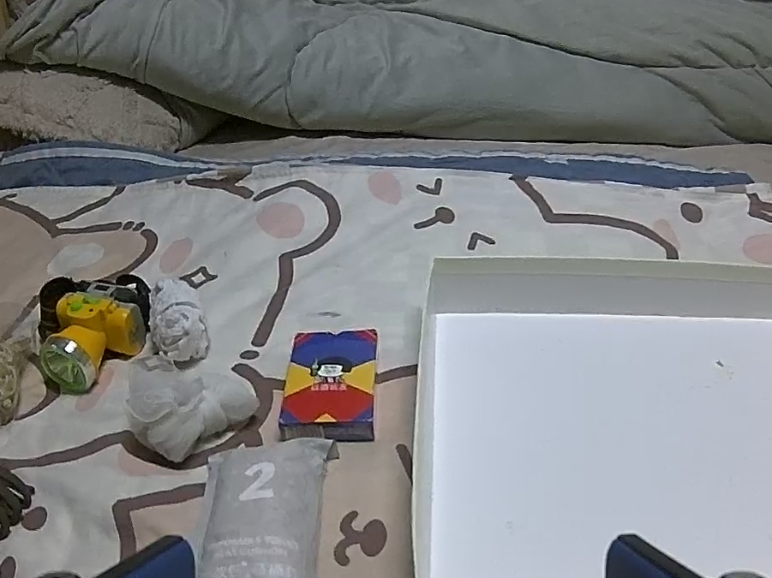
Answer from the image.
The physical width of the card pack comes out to 6.1 centimeters.
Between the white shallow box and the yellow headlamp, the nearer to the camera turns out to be the white shallow box.
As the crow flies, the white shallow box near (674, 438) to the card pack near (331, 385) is 22.6 centimeters.
